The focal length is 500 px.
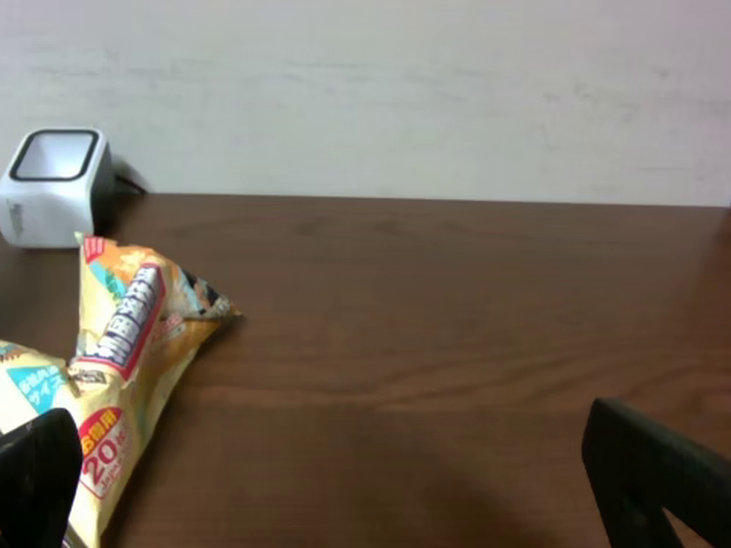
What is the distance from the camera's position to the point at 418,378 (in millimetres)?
344

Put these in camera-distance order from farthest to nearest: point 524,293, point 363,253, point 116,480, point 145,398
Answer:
point 363,253, point 524,293, point 145,398, point 116,480

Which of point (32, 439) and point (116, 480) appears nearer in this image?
point (32, 439)

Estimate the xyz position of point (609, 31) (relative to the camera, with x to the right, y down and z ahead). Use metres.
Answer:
(0.253, -0.253, 0.532)

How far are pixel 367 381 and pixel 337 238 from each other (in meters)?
0.206

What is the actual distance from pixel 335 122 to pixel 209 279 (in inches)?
9.48

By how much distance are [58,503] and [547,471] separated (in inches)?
10.59

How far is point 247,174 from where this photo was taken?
0.579 meters

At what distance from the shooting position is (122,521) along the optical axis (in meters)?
0.238

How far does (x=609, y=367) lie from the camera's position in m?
0.369

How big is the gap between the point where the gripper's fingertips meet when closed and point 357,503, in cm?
18.7

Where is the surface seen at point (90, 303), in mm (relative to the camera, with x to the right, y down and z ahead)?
(-161, 17, 276)

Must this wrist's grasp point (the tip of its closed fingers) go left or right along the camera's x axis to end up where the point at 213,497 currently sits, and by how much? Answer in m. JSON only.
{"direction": "left", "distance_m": 0.072}

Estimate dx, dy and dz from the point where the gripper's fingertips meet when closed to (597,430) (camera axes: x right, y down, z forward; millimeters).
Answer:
(51, -6, 0)

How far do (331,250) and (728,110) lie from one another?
480mm

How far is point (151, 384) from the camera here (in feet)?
0.883

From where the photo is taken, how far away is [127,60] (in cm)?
50.2

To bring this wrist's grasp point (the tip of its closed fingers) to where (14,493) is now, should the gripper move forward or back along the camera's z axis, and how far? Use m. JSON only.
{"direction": "back", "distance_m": 0.026}

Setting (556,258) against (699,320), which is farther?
(556,258)

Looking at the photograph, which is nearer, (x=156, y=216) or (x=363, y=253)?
(x=363, y=253)

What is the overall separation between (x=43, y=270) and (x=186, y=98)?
238 millimetres

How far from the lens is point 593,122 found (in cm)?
58.1

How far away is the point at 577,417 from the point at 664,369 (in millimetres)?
96

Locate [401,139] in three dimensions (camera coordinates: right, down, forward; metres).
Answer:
(0.040, -0.155, 0.573)

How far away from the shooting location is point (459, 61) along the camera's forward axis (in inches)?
21.03

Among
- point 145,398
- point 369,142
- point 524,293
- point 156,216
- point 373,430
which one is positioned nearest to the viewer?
point 145,398

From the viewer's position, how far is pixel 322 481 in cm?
26.9
